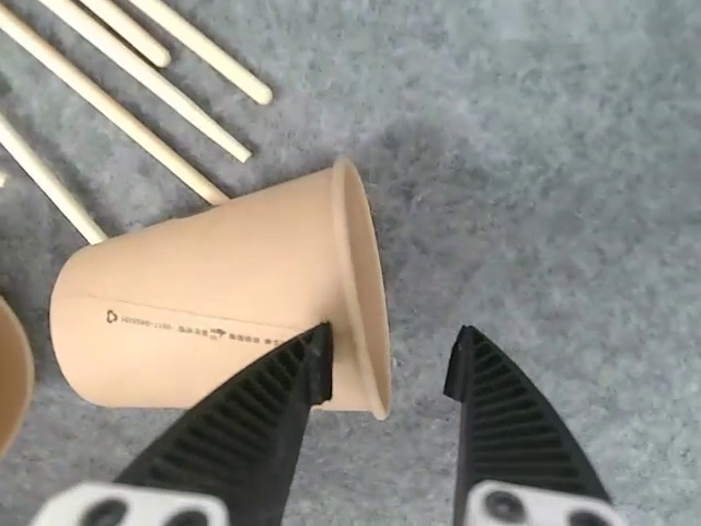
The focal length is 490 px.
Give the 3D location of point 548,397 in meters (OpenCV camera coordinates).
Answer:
(0.077, 0.055, 0.204)

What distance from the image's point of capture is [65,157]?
0.536ft

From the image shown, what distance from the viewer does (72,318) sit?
141 mm

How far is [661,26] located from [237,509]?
0.584ft

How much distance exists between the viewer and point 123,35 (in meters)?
0.15

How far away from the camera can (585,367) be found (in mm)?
198

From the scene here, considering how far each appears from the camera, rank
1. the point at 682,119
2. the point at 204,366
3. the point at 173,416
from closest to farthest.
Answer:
the point at 204,366 → the point at 682,119 → the point at 173,416

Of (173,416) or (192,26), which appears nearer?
(192,26)

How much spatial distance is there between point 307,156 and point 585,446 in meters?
0.17

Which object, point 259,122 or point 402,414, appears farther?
point 402,414

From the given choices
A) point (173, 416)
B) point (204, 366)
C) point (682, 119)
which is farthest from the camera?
point (173, 416)

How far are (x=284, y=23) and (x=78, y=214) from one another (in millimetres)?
93

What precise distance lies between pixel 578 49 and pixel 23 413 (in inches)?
8.78

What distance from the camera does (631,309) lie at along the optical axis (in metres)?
0.19

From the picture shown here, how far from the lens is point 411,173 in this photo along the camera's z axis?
0.548ft

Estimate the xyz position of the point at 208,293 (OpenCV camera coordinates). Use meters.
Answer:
(-0.040, 0.008, 0.130)

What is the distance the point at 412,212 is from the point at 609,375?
107mm

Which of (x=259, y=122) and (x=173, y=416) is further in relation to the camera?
(x=173, y=416)

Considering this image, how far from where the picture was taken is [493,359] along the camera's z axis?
11.6 centimetres

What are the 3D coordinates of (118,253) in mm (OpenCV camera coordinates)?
(-70, -3, 144)

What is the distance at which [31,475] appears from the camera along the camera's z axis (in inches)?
8.42

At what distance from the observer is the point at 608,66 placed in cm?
15.9

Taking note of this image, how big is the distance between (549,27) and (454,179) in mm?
53
